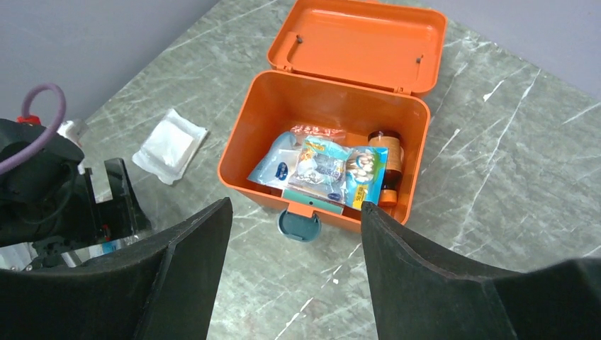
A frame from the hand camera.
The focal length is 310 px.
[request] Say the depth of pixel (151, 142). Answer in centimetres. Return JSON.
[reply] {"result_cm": 50.5}
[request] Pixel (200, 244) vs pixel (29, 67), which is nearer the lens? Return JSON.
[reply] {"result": "pixel (200, 244)"}
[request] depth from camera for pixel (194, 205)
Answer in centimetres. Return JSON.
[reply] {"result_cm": 48.0}
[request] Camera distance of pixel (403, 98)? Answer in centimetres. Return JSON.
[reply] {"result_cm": 35.1}
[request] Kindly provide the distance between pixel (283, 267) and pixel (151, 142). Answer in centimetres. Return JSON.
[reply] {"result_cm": 29.8}
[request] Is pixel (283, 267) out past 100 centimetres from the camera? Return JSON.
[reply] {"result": false}
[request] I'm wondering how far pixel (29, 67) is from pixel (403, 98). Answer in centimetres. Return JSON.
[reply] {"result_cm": 56.4}
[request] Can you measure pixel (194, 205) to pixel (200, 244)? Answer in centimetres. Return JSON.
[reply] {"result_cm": 39.9}
